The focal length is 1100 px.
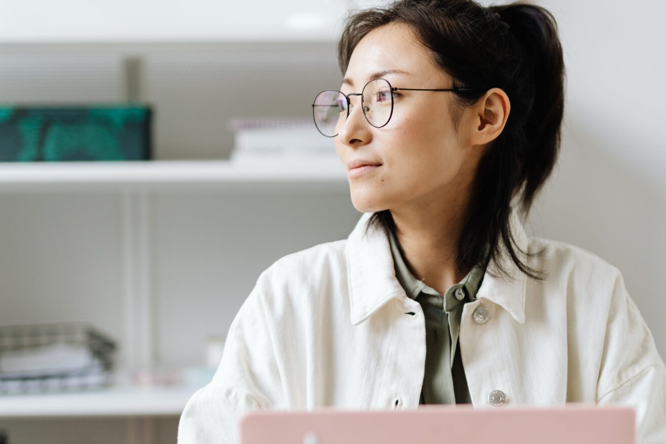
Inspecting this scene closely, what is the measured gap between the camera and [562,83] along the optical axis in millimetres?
1642

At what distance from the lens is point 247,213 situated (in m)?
2.33

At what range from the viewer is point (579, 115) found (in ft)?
7.36

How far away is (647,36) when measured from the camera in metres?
2.23

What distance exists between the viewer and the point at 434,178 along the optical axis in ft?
4.87

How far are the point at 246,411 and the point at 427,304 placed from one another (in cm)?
32

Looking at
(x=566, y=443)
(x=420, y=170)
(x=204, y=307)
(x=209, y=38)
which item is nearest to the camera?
(x=566, y=443)

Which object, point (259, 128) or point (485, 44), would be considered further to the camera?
point (259, 128)

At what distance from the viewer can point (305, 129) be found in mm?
1991

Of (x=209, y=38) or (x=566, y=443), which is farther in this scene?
(x=209, y=38)

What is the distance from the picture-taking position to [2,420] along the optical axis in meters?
2.39

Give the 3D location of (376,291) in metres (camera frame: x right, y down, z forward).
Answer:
(0.06, 0.09, 1.44)

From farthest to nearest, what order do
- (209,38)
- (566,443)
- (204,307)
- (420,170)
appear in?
(204,307), (209,38), (420,170), (566,443)

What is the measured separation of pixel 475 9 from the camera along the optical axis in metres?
1.53

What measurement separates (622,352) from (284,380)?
1.50ft

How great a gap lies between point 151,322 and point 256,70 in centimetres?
57

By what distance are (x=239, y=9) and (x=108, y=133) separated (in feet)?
1.42

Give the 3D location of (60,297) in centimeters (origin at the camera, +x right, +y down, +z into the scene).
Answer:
(-57, 16, 236)

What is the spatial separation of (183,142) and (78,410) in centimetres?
62

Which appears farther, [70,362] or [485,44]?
[70,362]

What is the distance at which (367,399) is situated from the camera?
1.43 metres

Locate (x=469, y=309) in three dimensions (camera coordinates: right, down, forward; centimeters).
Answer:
(18, 12, 145)

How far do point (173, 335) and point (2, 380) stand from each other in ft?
1.28
